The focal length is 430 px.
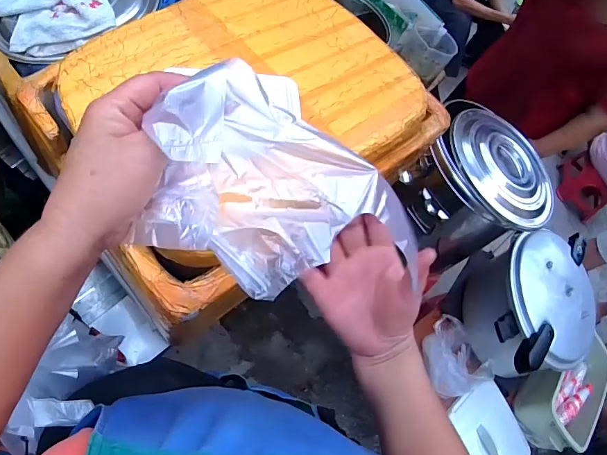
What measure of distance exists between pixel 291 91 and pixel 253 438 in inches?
15.54

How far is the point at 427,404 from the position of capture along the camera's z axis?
0.361 m

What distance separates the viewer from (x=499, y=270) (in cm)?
109.7

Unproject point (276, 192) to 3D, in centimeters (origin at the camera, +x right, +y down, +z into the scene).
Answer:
(-1.7, -2.2, 27.0)

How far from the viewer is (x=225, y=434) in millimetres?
278

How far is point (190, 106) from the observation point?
0.219 metres

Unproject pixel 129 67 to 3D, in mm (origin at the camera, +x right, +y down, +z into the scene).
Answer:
(-224, -226, 522)

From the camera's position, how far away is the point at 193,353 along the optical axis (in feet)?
4.222

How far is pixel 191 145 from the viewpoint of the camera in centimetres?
22.4

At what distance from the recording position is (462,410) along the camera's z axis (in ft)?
3.162

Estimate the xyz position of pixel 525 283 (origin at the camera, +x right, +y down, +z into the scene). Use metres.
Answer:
(0.506, 0.105, 0.860)

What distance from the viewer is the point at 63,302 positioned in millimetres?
239

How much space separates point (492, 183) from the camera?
2.714 feet
